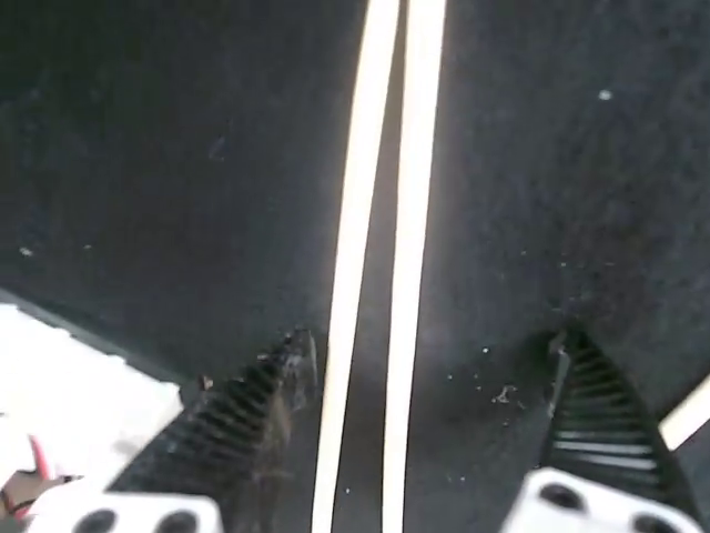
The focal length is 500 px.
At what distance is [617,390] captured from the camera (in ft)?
0.302

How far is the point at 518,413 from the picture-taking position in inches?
5.33

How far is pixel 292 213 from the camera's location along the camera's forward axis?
0.114 metres

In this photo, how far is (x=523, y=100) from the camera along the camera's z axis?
0.310 ft

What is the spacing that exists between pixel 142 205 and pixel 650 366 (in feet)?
0.418

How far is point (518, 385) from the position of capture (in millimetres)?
131

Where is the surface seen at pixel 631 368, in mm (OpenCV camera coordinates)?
(68, 26, 122)

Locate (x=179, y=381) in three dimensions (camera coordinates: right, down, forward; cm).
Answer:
(-5.0, 3.6, 14.9)

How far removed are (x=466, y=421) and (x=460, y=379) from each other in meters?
0.016

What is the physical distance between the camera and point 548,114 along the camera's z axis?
95 millimetres

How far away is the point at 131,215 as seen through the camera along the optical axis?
4.80 inches

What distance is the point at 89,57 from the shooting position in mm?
103

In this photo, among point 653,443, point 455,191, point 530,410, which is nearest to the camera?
point 653,443

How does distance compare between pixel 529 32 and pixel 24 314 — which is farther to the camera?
pixel 24 314

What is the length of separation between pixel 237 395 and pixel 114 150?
2.42 inches

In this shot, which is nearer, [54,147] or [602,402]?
[602,402]

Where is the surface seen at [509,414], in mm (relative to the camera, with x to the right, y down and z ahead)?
(43, 42, 136)

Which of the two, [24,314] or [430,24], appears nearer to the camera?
[430,24]

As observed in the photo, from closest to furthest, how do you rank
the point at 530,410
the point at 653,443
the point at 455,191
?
the point at 653,443, the point at 455,191, the point at 530,410

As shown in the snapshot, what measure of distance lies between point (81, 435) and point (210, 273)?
8.7 centimetres

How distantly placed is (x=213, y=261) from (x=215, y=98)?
0.132 feet

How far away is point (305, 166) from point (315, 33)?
0.086 ft

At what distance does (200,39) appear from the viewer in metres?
0.098
